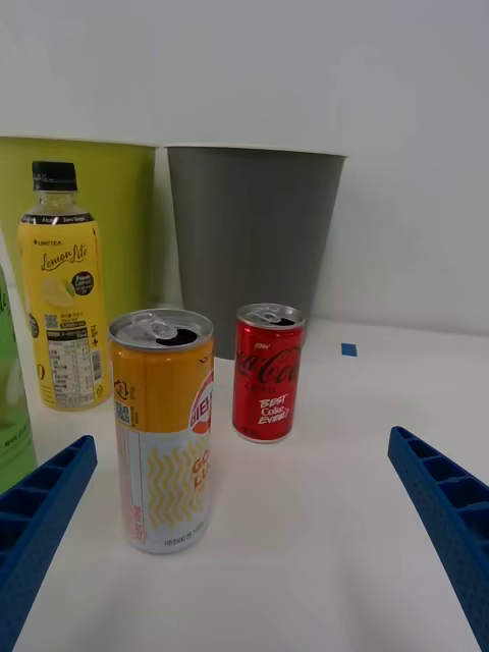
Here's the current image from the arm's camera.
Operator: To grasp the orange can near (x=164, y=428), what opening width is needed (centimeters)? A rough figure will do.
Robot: 5 centimeters
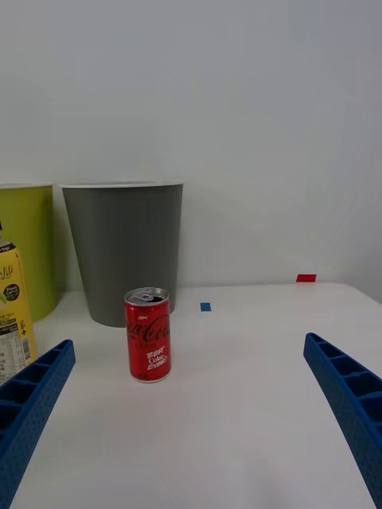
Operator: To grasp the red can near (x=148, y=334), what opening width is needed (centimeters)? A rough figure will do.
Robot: 5 centimeters
